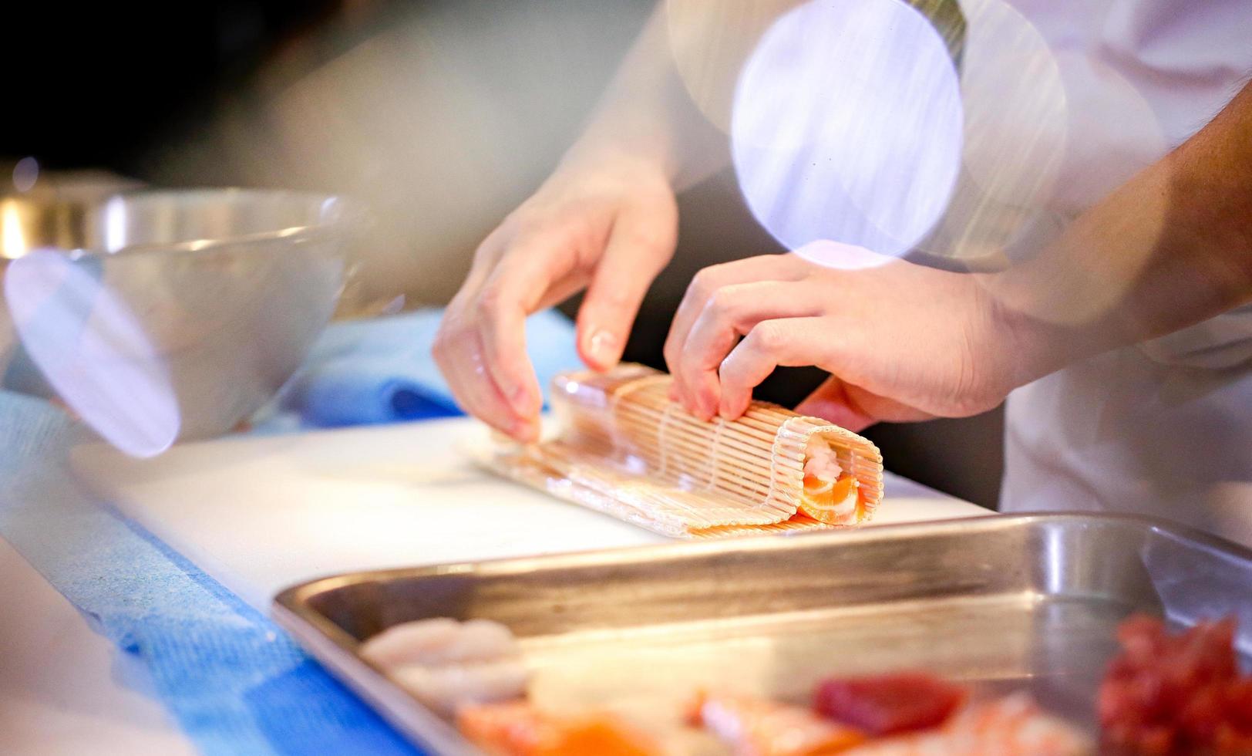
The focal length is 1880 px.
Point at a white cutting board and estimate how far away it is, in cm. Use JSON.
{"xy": [366, 507], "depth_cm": 93.2}
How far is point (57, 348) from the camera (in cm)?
99.4
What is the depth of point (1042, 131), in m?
0.99
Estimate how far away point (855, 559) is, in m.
0.73
